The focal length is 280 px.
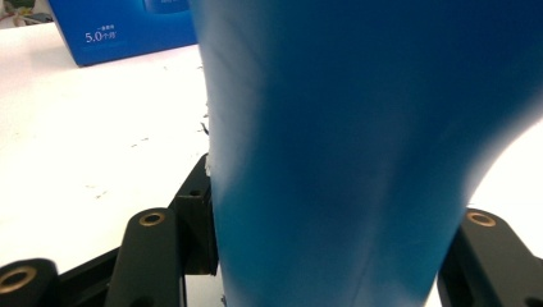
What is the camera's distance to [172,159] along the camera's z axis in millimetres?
209

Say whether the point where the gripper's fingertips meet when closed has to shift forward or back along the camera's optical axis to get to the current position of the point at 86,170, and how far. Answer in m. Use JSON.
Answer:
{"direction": "forward", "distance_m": 0.085}

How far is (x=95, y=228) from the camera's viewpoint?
0.528 ft

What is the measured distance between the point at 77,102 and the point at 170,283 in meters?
0.283

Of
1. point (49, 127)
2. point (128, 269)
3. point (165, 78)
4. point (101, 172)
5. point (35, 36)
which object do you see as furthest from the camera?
point (35, 36)

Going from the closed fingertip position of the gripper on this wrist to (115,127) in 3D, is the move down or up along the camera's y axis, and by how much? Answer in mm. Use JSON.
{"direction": "up", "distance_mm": 29}

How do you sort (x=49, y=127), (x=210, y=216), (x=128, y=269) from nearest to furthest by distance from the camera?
(x=128, y=269) → (x=210, y=216) → (x=49, y=127)

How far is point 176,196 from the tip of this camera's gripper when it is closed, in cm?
4.9

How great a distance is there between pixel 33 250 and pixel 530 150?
35.6 centimetres

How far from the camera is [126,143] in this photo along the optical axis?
222mm

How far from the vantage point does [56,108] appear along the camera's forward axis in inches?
10.27

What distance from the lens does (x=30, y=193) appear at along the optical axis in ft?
0.590

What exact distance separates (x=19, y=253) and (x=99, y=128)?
118 mm

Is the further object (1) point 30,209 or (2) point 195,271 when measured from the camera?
(1) point 30,209

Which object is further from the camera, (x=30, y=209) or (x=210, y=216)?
(x=30, y=209)

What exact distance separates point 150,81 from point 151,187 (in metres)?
0.168

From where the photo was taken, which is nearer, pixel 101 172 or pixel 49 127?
pixel 101 172

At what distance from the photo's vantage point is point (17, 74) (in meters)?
0.312

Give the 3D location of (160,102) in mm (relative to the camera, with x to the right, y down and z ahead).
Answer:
(-108, -49, 272)

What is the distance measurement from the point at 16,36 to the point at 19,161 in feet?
1.130

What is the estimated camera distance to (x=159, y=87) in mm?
296

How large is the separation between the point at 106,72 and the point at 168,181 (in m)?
0.211

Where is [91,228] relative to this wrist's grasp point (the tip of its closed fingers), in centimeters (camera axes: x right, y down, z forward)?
(-11.3, 3.7, 4.9)

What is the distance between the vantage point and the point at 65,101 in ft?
0.888

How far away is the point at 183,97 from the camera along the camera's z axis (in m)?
0.280

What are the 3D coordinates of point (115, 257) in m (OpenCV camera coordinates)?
(-0.040, 0.027, 0.071)

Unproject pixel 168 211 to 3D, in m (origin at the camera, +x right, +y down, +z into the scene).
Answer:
(-0.029, 0.016, 0.077)
